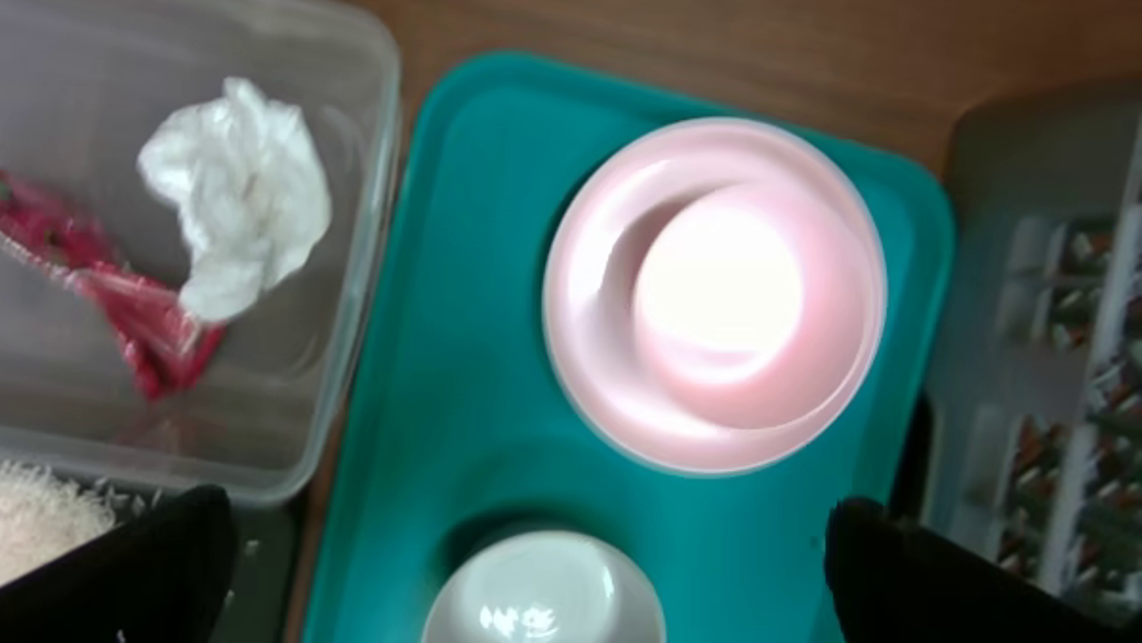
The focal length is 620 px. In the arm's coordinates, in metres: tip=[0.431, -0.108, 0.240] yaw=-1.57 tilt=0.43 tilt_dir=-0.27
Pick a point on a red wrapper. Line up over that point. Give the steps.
Red wrapper: at (56, 239)
Spot straight below the gripper: (478, 344)
Offset right in the image ~ -0.193 m
Offset up in the image ~ 0.051 m
Image right, in the arm's axes = (cos(yaw), sin(yaw)) = (cos(-1.57), sin(-1.57)) = (0.001, -1.000)
Image up, in the arm's axes = (-sin(yaw), cos(yaw)) = (1.000, 0.001)
Move = offset right * image right + offset up * image up = -0.193 * (0.001, -1.000) + 0.051 * (1.000, 0.001) = (0.051, 0.193) m
New position = tip + move = (0.431, -0.108) + (0.051, 0.193) = (0.482, 0.085) m
Length of the move = sqrt(0.051**2 + 0.193**2) = 0.200 m
Lined up to begin with (within 0.02 m)? 0.200 >= 0.02, so no
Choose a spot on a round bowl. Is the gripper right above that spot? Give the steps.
Round bowl: at (551, 586)
Spot straight below the gripper: (478, 344)
Offset right in the image ~ 0.041 m
Offset up in the image ~ -0.136 m
Image right, in the arm's axes = (cos(yaw), sin(yaw)) = (cos(-1.57), sin(-1.57)) = (0.001, -1.000)
Image up, in the arm's axes = (-sin(yaw), cos(yaw)) = (1.000, 0.001)
Move = offset right * image right + offset up * image up = 0.041 * (0.001, -1.000) + (-0.136) * (1.000, 0.001) = (-0.136, -0.041) m
New position = tip + move = (0.431, -0.108) + (-0.136, -0.041) = (0.295, -0.149) m
Length of the move = sqrt((-0.136)**2 + (-0.041)**2) = 0.142 m
Lined up (within 0.02 m)? 0.142 >= 0.02, so no
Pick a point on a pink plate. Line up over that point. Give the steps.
Pink plate: at (715, 281)
Spot straight below the gripper: (478, 344)
Offset right in the image ~ 0.129 m
Offset up in the image ~ 0.035 m
Image right, in the arm's axes = (cos(yaw), sin(yaw)) = (cos(-1.57), sin(-1.57)) = (0.001, -1.000)
Image up, in the arm's axes = (-sin(yaw), cos(yaw)) = (1.000, 0.001)
Move = offset right * image right + offset up * image up = 0.129 * (0.001, -1.000) + 0.035 * (1.000, 0.001) = (0.035, -0.129) m
New position = tip + move = (0.431, -0.108) + (0.035, -0.129) = (0.466, -0.237) m
Length of the move = sqrt(0.035**2 + (-0.129)**2) = 0.134 m
Lined up to begin with (within 0.02 m)? 0.134 >= 0.02, so no
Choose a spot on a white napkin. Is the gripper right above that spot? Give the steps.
White napkin: at (229, 163)
Spot straight below the gripper: (478, 344)
Offset right in the image ~ -0.110 m
Offset up in the image ~ 0.085 m
Image right, in the arm's axes = (cos(yaw), sin(yaw)) = (cos(-1.57), sin(-1.57)) = (0.001, -1.000)
Image up, in the arm's axes = (-sin(yaw), cos(yaw)) = (1.000, 0.001)
Move = offset right * image right + offset up * image up = -0.110 * (0.001, -1.000) + 0.085 * (1.000, 0.001) = (0.085, 0.110) m
New position = tip + move = (0.431, -0.108) + (0.085, 0.110) = (0.516, 0.002) m
Length of the move = sqrt(0.085**2 + 0.110**2) = 0.139 m
Lined up (within 0.02 m)? 0.139 >= 0.02, so no
